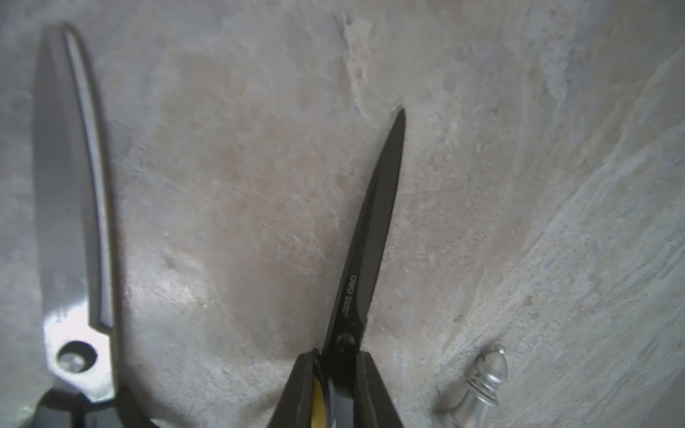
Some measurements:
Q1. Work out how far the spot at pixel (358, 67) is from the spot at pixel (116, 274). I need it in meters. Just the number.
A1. 0.095

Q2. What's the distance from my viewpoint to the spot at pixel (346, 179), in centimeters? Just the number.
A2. 8.2

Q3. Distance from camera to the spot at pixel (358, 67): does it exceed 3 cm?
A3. Yes

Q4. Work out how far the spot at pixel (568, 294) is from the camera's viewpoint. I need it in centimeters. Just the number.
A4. 13.1

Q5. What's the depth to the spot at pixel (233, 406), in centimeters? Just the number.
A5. 10.1

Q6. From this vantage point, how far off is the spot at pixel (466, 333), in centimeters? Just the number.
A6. 12.1

